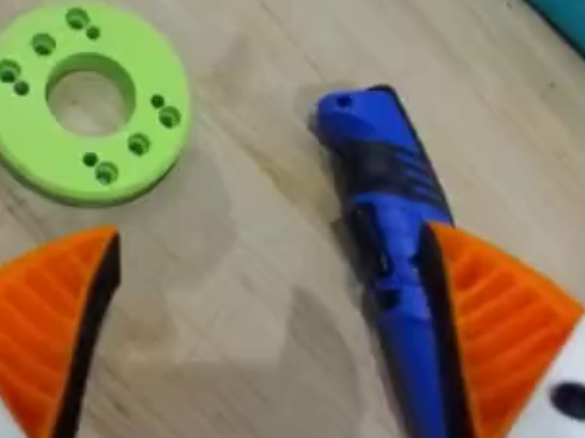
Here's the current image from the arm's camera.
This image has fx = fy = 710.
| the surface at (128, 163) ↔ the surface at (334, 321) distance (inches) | 5.0 |
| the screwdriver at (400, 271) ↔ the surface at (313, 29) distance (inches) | 5.3 |
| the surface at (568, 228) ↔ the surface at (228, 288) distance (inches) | 8.2 |
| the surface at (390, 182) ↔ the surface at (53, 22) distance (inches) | 6.5 |
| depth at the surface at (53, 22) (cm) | 29.2 |
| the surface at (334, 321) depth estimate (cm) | 34.4 |
